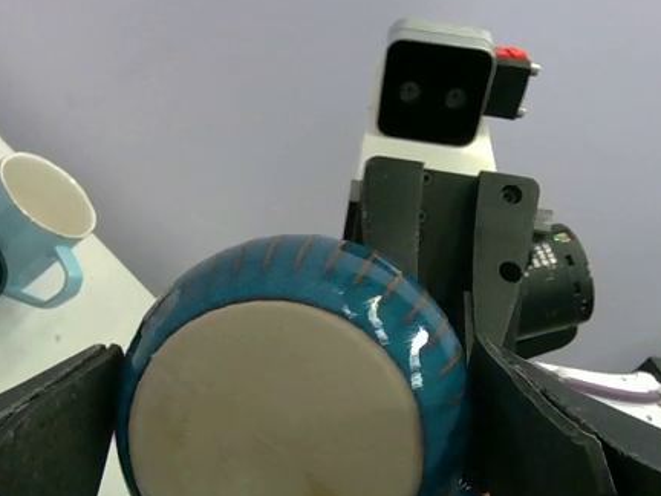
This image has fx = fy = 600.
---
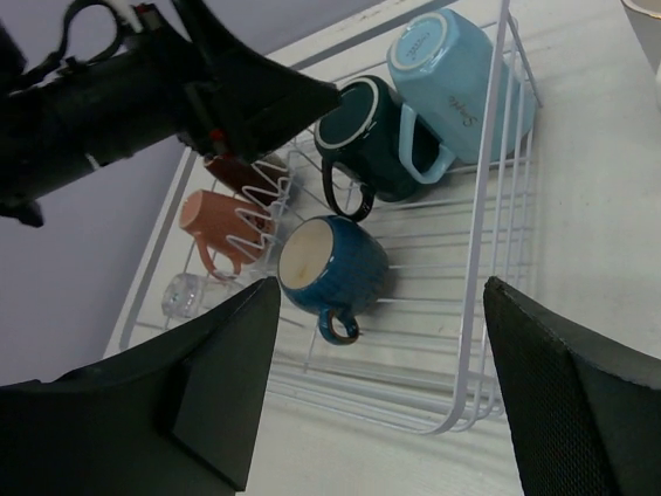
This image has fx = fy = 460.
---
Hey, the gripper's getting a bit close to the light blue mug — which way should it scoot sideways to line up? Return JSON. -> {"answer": "right"}
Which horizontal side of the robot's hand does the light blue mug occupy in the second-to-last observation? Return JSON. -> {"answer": "left"}
